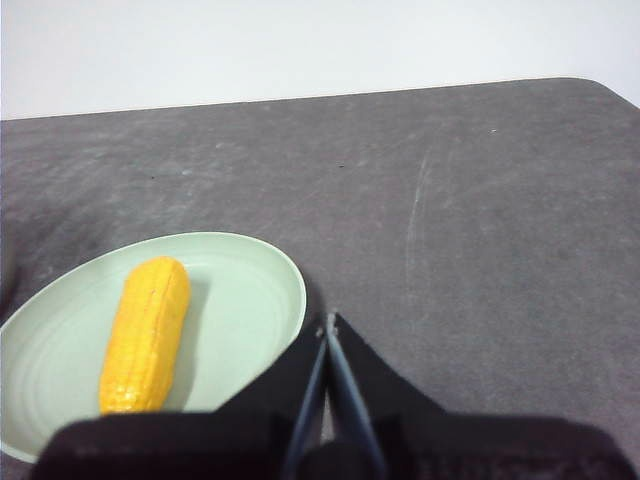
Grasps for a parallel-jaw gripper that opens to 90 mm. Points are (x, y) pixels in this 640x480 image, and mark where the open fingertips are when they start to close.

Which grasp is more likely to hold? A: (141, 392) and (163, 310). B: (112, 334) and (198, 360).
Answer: B

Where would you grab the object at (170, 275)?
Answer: [[95, 356], [213, 339]]

